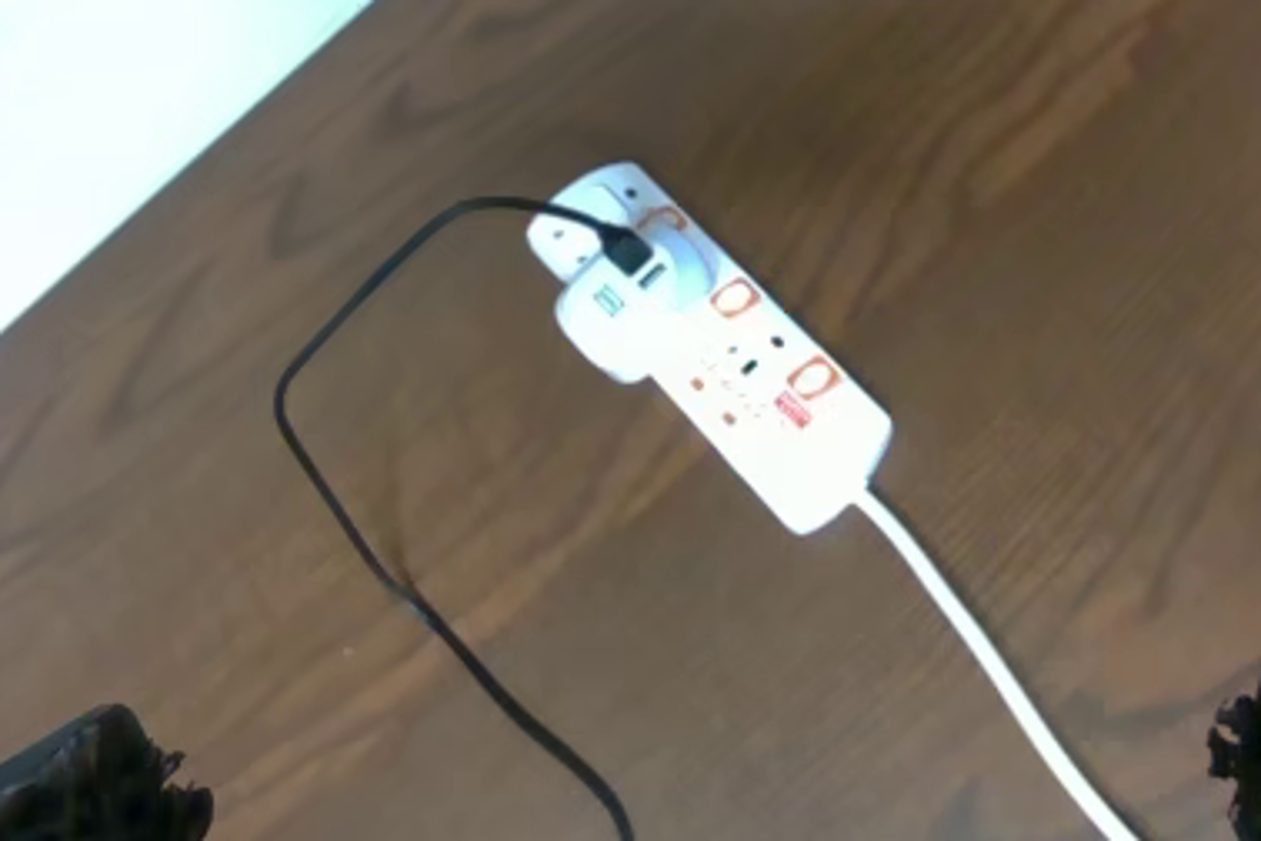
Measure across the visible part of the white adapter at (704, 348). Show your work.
True size ≈ 6.3 cm
Endpoints: (665, 388), (762, 291)
Size in the image = √((762 - 665)² + (388 - 291)²) = 137 px
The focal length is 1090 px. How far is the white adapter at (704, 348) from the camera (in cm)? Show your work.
Depth = focal length × true size / size in the image = 1090 × 6.3 / 137 = 50.1 cm
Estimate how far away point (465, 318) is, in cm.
56.7
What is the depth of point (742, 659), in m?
0.477
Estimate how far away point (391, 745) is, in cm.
50.8
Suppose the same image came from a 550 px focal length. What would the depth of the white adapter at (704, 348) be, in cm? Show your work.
Depth = focal length × true size / size in the image = 550 × 6.3 / 137 = 25.3 cm
